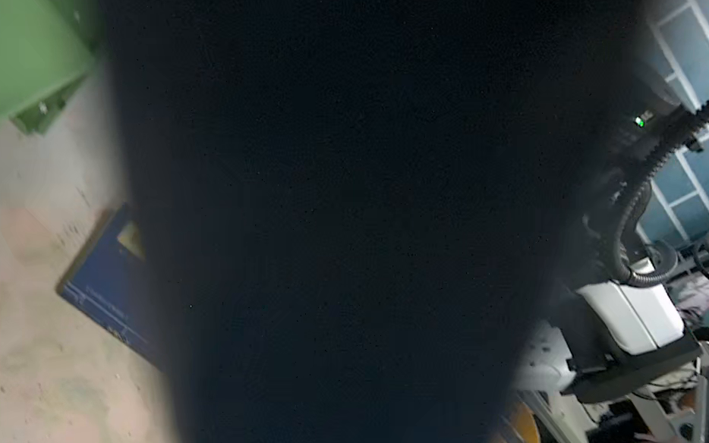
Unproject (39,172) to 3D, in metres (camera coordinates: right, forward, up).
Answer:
(-0.328, 0.496, 0.046)

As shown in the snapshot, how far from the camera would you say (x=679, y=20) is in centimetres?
64.9

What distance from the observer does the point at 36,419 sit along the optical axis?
1.246ft

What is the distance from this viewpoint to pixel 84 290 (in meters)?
0.460

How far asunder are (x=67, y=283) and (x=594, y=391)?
517mm

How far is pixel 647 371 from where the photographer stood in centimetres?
50.5

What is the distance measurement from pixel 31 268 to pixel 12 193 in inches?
3.04

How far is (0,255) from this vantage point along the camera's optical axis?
420 mm

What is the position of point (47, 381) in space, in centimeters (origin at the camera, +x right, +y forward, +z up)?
(-26.1, 40.1, -12.7)

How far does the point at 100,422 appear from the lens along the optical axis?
41.9 centimetres

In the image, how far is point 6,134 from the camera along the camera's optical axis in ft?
1.597

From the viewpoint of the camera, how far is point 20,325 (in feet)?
1.331

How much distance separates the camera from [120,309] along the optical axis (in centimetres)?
47.9

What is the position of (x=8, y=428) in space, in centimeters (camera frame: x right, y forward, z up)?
(-26.8, 36.0, -14.9)
